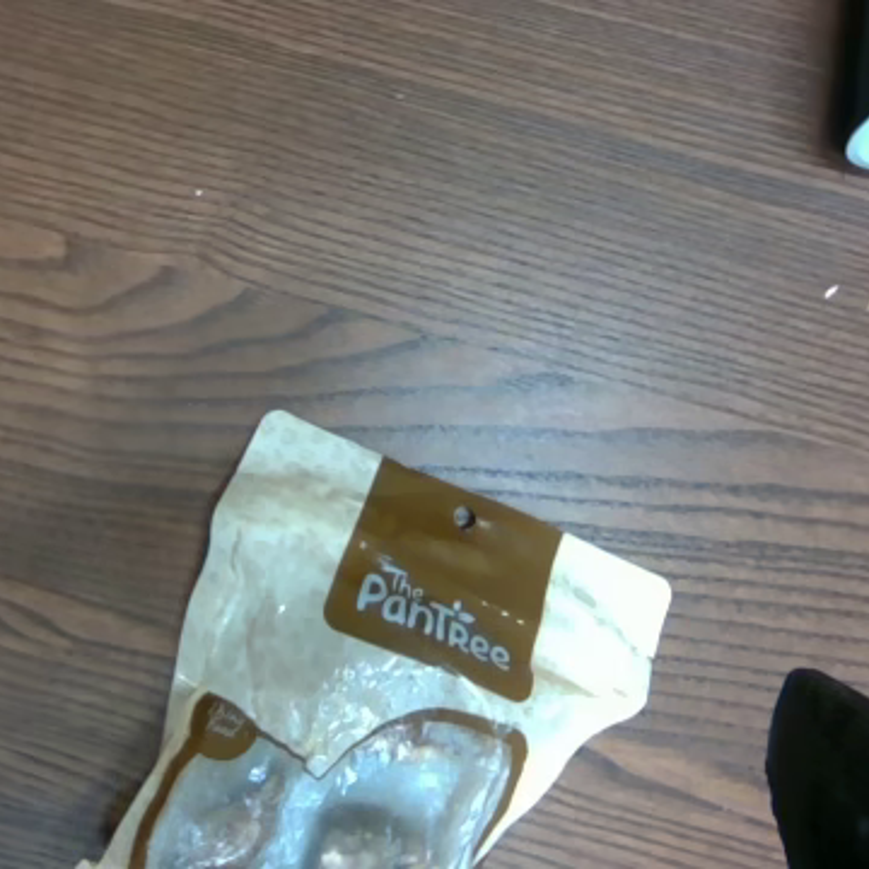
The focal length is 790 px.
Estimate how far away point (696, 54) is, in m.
0.297
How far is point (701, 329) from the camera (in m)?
0.289
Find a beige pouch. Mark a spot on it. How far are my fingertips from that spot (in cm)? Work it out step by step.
Where the fingertips would meet: pixel (337, 714), depth ≈ 9.5 cm
Beige pouch: pixel (421, 638), depth ≈ 24.7 cm
Forward = object depth − fingertip depth = 24.7 − 9.5 = 15.2 cm
Right of the fingertips ≈ 2.5 cm
Down from the fingertips ≈ 3.0 cm
Distance = √(forward² + right² + down²) = √(15.2² + 2.5² + 3.0²) = 15.7 cm
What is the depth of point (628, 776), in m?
0.275
